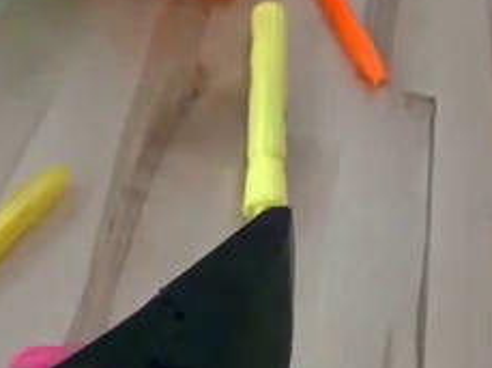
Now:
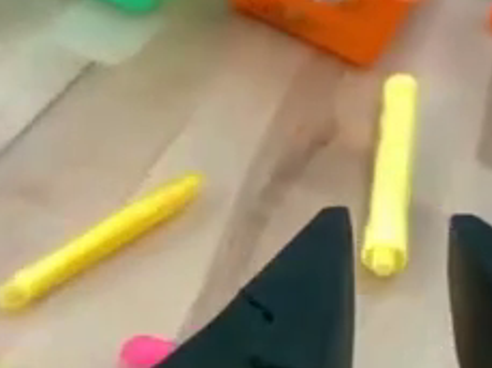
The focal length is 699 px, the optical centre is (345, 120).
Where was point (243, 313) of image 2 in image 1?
on the gripper
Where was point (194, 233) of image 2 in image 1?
[70, 225]
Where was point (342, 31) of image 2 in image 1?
out of view
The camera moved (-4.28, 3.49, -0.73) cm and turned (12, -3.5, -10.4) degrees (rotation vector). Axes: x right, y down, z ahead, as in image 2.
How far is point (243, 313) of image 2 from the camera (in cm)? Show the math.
In image 1: it moves with the camera, so can't triangulate
Depth ≈ 7.1 cm
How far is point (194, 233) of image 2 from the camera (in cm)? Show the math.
In image 1: (70, 225)
Lens distortion: small
Without the rotation = (70, 225) rotated by (-12, 3.5, 10.4) degrees = (78, 326)
Disparity in x = 78 − 194 = -116 px
Pixels from centre = 78 − 345 = -267 px
Depth = (focal length × move right − pixels from centre × move ahead) / disparity = (699 × (-4.28) − (-267) × (-0.73)) / (-116) = (-2991.72 − 194.91) / (-116) = -3186.63 / (-116) = 27.5 cm
